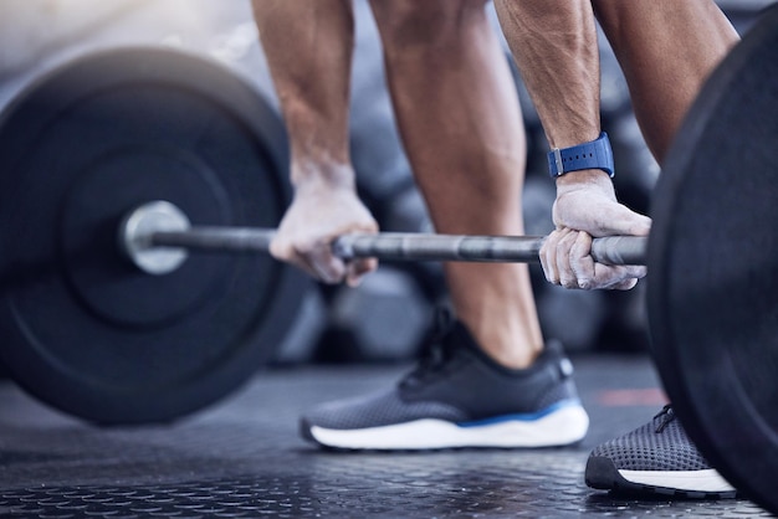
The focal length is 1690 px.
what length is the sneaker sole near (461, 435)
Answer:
0.32 meters
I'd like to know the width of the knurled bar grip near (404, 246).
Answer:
0.02 meters
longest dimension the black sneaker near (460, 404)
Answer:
0.31 meters
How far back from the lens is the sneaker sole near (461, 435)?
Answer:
1.89 meters
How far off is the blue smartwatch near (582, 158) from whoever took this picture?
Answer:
1.52 meters
